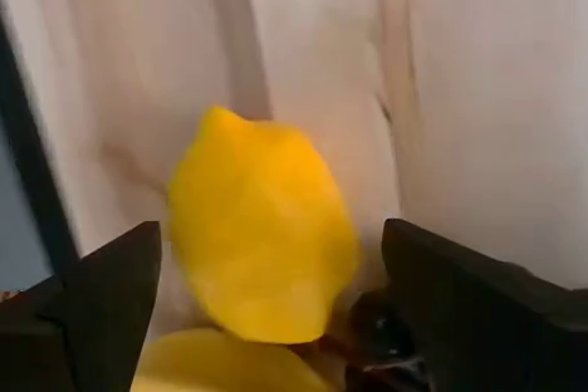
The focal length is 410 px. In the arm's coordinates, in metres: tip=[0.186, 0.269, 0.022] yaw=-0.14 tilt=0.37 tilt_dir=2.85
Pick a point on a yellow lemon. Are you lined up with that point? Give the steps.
Yellow lemon: at (261, 229)
Where the gripper would land: (283, 228)
Offset right in the image ~ -0.006 m
Offset up in the image ~ -0.001 m
Image right, in the arm's axes = (cos(yaw), sin(yaw)) = (cos(-0.14), sin(-0.14)) = (0.990, -0.140)
Image up, in the arm's axes = (-sin(yaw), cos(yaw)) = (0.140, 0.990)
Move = offset right * image right + offset up * image up = -0.006 * (0.990, -0.140) + (-0.001) * (0.140, 0.990) = (-0.006, 0.000) m
Target = tip + move = (0.186, 0.269) + (-0.006, 0.000) = (0.180, 0.269) m
Distance to move = sqrt((-0.006)**2 + 0.000**2) = 0.006 m
Lined up (within 0.02 m)? 0.006 < 0.02, so yes
